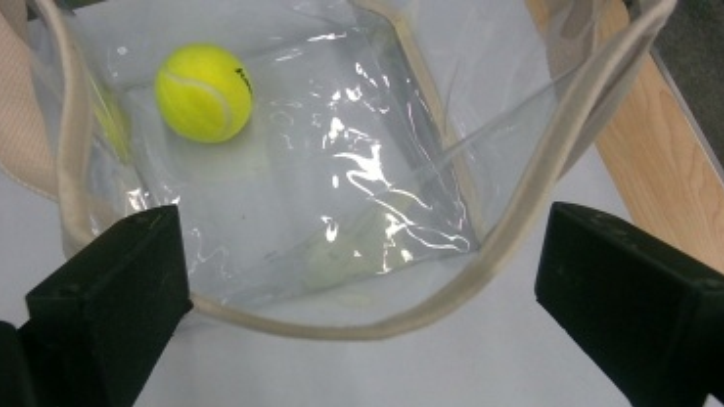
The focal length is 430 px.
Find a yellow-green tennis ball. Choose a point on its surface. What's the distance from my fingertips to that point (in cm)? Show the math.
Where the fingertips would meet: pixel (365, 259), depth ≈ 11.2 cm
Yellow-green tennis ball: pixel (202, 83), depth ≈ 28.5 cm
Forward = object depth - fingertip depth = 28.5 - 11.2 = 17.3 cm
Right of the fingertips ≈ -9.6 cm
Down from the fingertips ≈ -10.8 cm
Total distance = √(forward² + right² + down²) = √(17.3² + (-9.6)² + (-10.8)²) = 22.5 cm
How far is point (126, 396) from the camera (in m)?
0.074
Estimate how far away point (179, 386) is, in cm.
29.6
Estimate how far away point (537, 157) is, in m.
0.127
